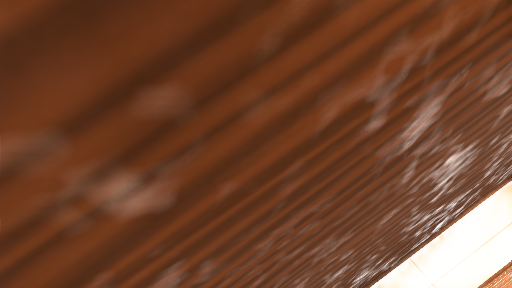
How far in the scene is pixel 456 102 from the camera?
1.702 ft

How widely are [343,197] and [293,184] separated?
0.139 meters

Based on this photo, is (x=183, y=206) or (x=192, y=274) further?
(x=192, y=274)

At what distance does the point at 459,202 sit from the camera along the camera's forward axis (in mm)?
1111

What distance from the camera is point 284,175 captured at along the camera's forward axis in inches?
15.44

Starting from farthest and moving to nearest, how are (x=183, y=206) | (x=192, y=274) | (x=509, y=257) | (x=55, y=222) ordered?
(x=509, y=257) > (x=192, y=274) > (x=183, y=206) > (x=55, y=222)

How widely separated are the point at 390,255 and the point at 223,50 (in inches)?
38.68

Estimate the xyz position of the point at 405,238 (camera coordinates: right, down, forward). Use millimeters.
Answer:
(344, 217, 1037)

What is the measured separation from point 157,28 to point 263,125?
0.419 feet

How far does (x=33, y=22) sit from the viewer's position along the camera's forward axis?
0.541ft

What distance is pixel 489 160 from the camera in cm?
92.1

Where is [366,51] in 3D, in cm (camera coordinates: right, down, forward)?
(7.8, -6.5, 31.8)

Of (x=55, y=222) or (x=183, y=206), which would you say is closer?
(x=55, y=222)

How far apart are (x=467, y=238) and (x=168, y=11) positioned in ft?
4.194

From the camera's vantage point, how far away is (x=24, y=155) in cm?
20.8

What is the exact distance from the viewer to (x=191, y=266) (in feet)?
1.385

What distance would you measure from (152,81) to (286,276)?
0.500 m

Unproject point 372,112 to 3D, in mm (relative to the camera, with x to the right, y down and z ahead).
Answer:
(104, -28, 402)

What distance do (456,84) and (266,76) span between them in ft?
0.948

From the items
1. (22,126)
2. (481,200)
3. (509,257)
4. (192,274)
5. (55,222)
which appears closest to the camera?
(22,126)

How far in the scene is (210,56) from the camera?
231 millimetres

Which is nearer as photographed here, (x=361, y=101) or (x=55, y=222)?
(x=55, y=222)

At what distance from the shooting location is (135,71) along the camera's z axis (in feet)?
0.688
